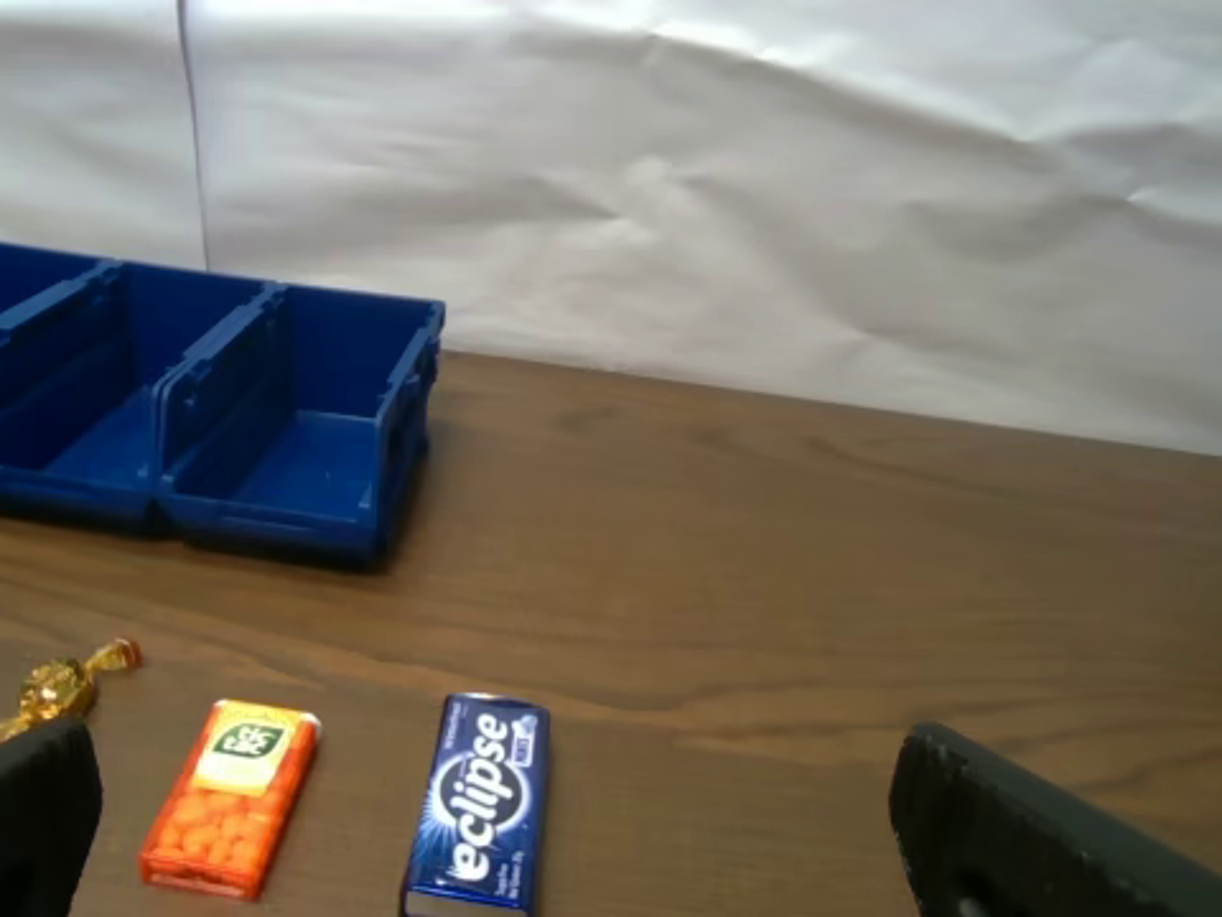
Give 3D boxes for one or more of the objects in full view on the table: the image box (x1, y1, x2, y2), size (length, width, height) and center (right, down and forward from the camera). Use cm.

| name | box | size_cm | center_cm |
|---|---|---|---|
| orange tic tac box | [140, 700, 321, 899] | [5.8, 3.7, 1.7] | [-12.1, 11.1, 25.6] |

